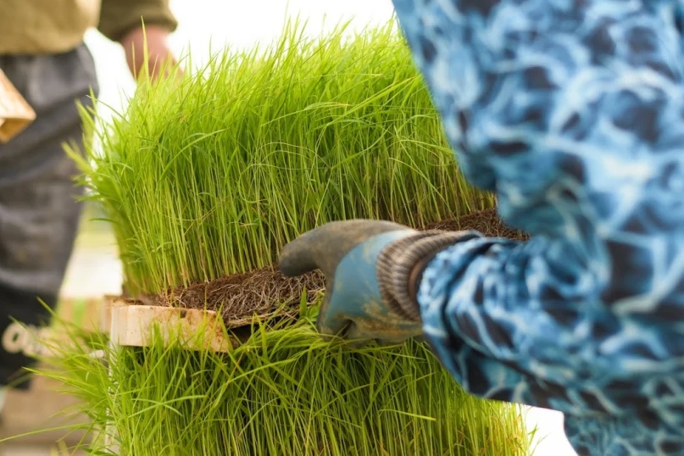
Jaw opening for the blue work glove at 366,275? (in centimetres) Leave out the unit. 10.2
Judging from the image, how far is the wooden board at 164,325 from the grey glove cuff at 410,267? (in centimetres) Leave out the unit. 30.7
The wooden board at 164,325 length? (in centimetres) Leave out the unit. 12.1
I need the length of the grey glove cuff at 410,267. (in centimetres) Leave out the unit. 7.1
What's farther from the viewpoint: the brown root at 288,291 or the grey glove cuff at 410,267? brown root
